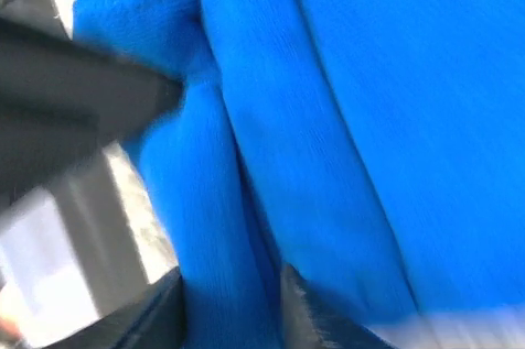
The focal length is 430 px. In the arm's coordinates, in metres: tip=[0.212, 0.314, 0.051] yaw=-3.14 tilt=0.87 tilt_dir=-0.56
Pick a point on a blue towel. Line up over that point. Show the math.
Blue towel: pixel (381, 132)
Going straight down, the gripper lands at: (233, 278)
Offset right in the image: about 0.032 m
Offset up in the image: about 0.051 m
Image right, in the arm's axes = (cos(yaw), sin(yaw)) = (cos(-3.14), sin(-3.14)) = (-1.000, -0.002)
Image up, in the arm's axes = (-sin(yaw), cos(yaw)) = (0.002, -1.000)
Move = offset right * image right + offset up * image up = 0.032 * (-1.000, -0.002) + 0.051 * (0.002, -1.000) = (-0.032, -0.051) m
Target = tip + move = (0.212, 0.314) + (-0.032, -0.051) = (0.180, 0.263) m
Distance to move = sqrt((-0.032)^2 + (-0.051)^2) = 0.060 m
Already lined up (within 0.02 m)? 0.060 >= 0.02, so no
